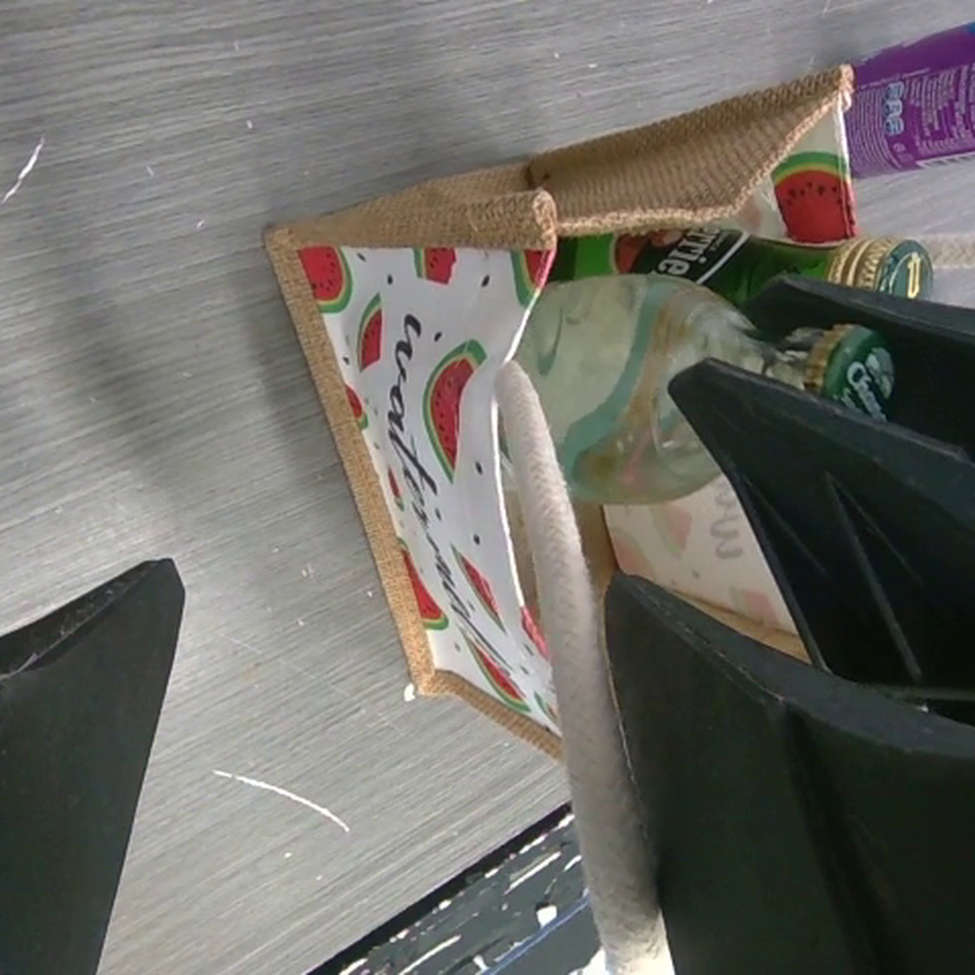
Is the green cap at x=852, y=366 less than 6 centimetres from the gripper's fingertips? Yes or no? no
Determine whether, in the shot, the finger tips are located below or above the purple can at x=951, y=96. below
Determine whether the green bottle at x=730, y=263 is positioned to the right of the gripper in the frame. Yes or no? yes
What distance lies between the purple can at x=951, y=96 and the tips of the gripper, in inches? ~16.2 inches
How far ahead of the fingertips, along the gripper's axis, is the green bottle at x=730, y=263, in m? ~0.129 metres
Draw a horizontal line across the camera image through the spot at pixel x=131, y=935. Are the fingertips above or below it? above
